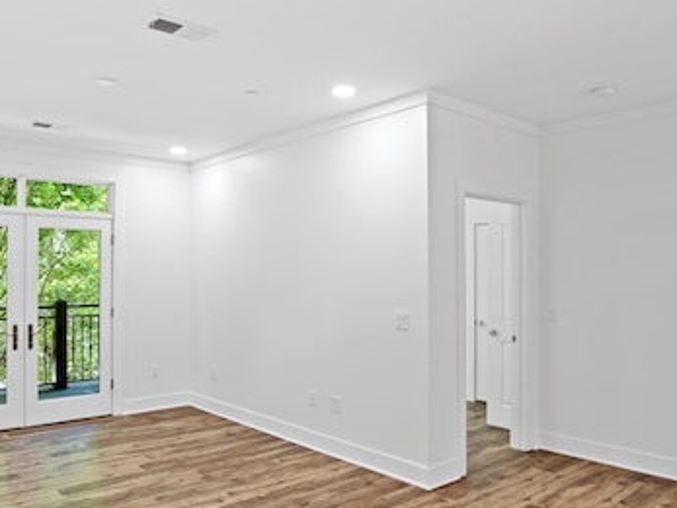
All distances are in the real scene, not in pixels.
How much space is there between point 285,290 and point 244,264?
0.73 meters

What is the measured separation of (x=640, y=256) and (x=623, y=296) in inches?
12.9

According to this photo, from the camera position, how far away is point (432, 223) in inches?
170

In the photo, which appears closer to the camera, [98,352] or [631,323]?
[631,323]

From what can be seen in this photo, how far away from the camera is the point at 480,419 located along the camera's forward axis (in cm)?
626

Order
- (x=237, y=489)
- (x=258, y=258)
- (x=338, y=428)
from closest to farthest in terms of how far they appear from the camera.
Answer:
(x=237, y=489)
(x=338, y=428)
(x=258, y=258)

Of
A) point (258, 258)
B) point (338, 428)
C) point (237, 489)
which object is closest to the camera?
point (237, 489)

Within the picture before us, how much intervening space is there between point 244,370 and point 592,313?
3245mm

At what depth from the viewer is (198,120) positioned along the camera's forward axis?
16.6ft

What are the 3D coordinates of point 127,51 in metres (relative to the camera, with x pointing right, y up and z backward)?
(-1.26, 1.20, -3.53)

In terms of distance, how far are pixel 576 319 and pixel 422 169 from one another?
1.95 meters

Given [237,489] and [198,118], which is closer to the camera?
[237,489]

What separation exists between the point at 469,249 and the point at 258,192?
2436 mm

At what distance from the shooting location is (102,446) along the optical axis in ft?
16.5

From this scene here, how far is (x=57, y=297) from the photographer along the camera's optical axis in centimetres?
595

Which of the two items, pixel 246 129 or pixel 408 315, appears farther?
pixel 246 129

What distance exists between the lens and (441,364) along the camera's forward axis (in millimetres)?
4348

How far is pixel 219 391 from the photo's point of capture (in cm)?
633

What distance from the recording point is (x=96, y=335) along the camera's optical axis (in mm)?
6215

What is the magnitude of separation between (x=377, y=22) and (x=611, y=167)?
269cm

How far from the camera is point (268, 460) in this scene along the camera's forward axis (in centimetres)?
475

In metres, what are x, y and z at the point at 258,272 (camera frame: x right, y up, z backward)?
(-0.80, -0.19, -5.84)

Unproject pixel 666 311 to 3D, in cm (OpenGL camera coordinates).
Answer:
(243, -44, -461)
